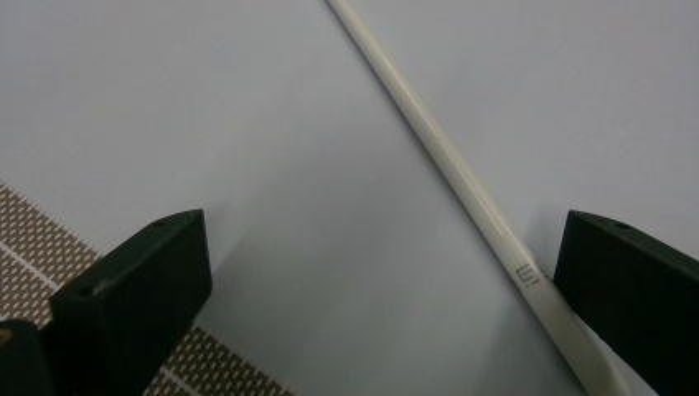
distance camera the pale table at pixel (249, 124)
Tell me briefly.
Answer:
About 0.120 meters.
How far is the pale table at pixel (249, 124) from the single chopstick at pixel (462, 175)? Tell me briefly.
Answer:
The distance is about 0.072 meters.
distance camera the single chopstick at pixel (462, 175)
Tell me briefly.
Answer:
The depth is 0.112 meters.
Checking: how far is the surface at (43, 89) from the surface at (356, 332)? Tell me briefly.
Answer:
It's about 0.137 meters.
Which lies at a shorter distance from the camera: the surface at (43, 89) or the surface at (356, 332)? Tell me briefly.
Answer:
Should be the surface at (356, 332).
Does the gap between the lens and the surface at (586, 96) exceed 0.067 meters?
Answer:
yes
